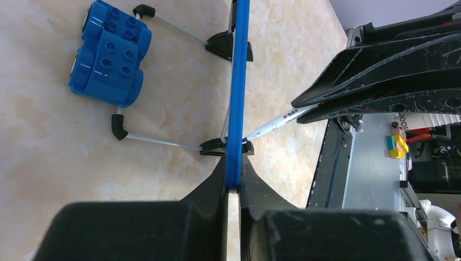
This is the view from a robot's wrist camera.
- Moving sideways at a steady speed, the blue block at (106, 73) would exit the picture quickest by heading which way, right or left?
(A) right
(B) left
- (B)
- Which of the blue block at (106, 73) or the marker at (295, 112) could be slid left, as the camera sees it, without getting any closer to the other?
(A) the blue block
(B) the marker
- (A)
